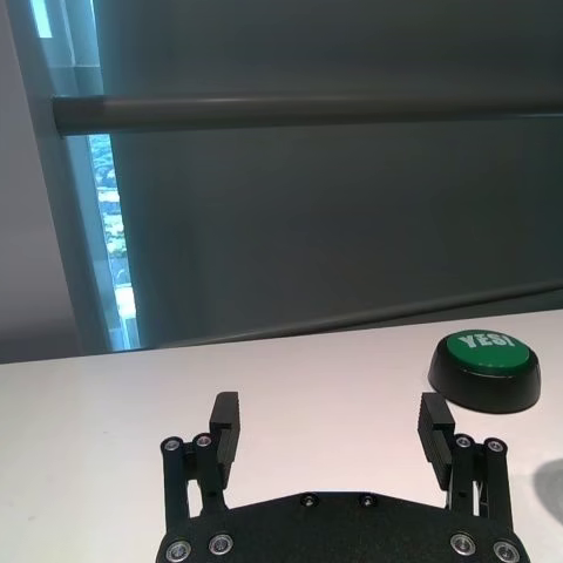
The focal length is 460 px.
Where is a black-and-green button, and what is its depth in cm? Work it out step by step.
Pixel: (486, 370)
Opposite edges: (429, 371), (538, 371)
Size in pixels = 538 - 429 = 109 px
Physical size ~ 8.0 cm
Depth = focal length * physical size / size in pixels = 460 * 8.0 / 109 = 33.8 cm
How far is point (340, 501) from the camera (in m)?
0.11
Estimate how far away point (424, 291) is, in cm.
88.8
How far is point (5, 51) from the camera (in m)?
0.39
